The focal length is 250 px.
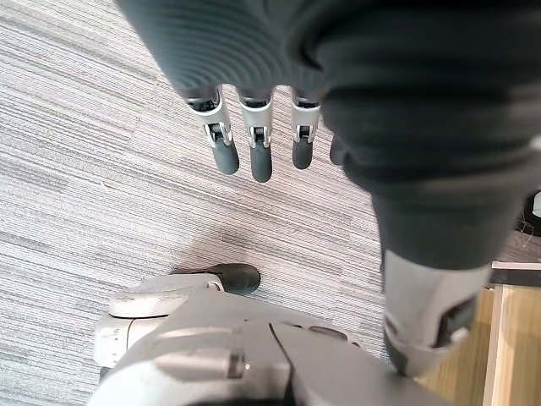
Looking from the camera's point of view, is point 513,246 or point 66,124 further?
point 513,246

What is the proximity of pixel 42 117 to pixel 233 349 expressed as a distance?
0.65 metres

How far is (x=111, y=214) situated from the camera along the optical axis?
1.646ft

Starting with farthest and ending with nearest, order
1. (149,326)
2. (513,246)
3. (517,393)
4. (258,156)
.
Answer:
(513,246) > (517,393) > (149,326) > (258,156)

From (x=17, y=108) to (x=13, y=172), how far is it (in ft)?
0.41

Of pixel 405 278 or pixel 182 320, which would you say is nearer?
pixel 405 278

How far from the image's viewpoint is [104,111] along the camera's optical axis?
525 millimetres

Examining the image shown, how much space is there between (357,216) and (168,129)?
48.6 cm

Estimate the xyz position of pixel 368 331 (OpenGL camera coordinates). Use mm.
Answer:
(215, -285, -603)

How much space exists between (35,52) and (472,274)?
772 millimetres

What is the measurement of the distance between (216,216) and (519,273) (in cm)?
51.5

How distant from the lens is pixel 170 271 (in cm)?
51.5

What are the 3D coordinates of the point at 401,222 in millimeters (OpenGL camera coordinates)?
(32, -3, -66)

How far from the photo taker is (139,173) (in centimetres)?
52.6

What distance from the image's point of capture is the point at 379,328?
612mm

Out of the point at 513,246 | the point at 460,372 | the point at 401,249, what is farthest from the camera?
the point at 513,246

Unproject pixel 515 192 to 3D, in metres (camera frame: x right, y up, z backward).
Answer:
(0.050, 0.004, -0.054)

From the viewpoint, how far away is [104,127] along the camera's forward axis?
0.52 meters

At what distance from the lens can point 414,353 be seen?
0.239ft

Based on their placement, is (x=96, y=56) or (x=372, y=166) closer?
(x=372, y=166)

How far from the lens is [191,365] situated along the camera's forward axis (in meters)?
0.06

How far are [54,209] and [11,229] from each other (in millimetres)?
75

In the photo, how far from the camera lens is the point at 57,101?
50.5 centimetres
